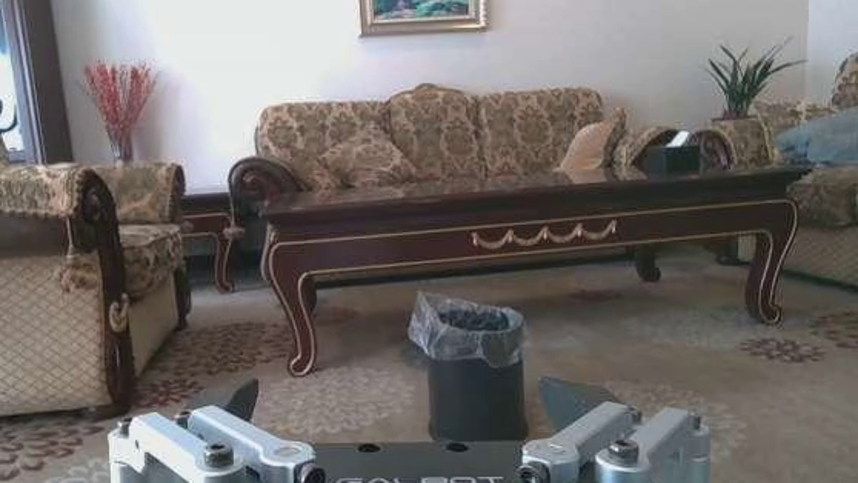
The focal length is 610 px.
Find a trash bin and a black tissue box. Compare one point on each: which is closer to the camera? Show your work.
Trash bin: at (469, 342), depth ≈ 127.3 cm
Black tissue box: at (661, 159), depth ≈ 205.4 cm
Comparison: 127.3 < 205.4
Answer: trash bin
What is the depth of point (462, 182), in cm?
230.4
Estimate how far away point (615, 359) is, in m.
1.772
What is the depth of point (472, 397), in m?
1.283
